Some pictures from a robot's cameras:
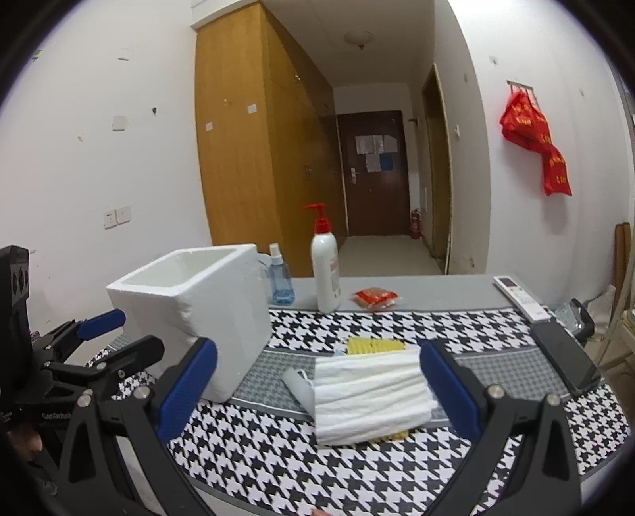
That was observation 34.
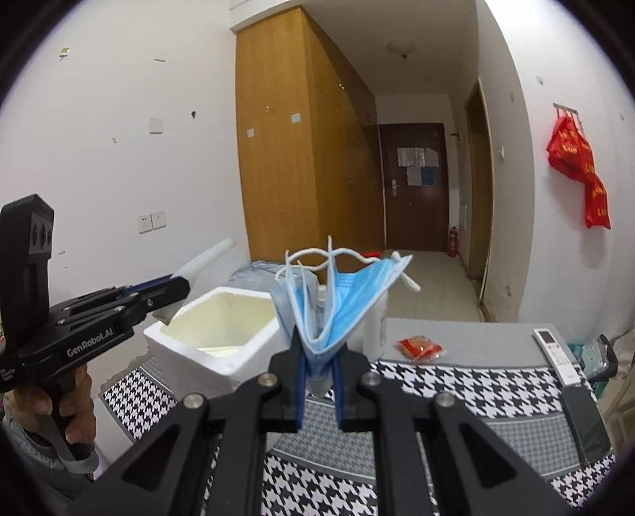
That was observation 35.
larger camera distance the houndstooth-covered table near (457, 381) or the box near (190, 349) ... the houndstooth-covered table
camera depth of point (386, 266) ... 12.6 cm
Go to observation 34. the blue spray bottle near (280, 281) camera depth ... 49.7 cm
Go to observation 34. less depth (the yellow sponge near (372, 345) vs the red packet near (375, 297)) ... the yellow sponge
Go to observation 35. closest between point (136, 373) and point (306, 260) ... point (136, 373)
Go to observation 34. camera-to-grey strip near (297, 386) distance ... 26.9 cm
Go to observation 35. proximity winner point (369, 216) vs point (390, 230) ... point (369, 216)
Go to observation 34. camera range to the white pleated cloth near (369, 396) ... 21.2 cm
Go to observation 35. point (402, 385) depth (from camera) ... 35.8 cm
